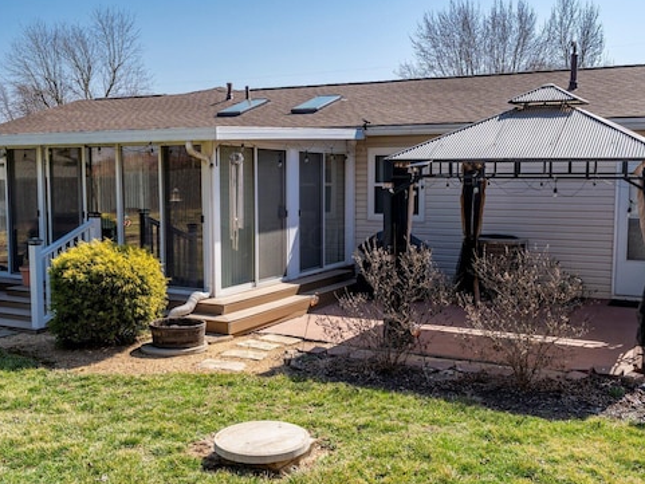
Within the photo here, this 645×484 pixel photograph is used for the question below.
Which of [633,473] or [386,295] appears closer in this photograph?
[633,473]

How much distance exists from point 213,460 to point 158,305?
3470 millimetres

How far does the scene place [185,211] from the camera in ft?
27.4

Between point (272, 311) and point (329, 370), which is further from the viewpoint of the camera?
point (272, 311)

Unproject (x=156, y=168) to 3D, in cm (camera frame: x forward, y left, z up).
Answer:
(851, 212, 94)

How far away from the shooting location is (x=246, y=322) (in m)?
7.71

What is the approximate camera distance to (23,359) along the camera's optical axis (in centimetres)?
666

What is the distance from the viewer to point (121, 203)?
8.83 meters

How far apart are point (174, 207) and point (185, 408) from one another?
3.85m

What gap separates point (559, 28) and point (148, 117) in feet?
61.1

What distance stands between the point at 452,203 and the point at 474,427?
19.1ft

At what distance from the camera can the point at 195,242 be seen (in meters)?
8.30

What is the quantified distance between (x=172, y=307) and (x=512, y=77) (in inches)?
294

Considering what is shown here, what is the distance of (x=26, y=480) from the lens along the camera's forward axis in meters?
3.90

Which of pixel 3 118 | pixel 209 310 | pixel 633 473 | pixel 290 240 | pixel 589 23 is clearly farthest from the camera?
pixel 3 118

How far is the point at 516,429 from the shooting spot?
4.50 m

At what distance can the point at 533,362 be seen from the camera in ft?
19.6

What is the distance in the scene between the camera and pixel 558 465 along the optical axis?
3879 mm

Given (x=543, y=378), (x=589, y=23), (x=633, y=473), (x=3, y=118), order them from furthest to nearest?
(x=3, y=118), (x=589, y=23), (x=543, y=378), (x=633, y=473)

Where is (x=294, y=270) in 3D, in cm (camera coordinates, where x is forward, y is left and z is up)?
(947, 40, -40)

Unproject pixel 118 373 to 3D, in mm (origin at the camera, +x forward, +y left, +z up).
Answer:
(6159, 1876, -1211)

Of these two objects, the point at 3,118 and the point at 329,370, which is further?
the point at 3,118

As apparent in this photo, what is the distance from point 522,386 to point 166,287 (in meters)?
4.63
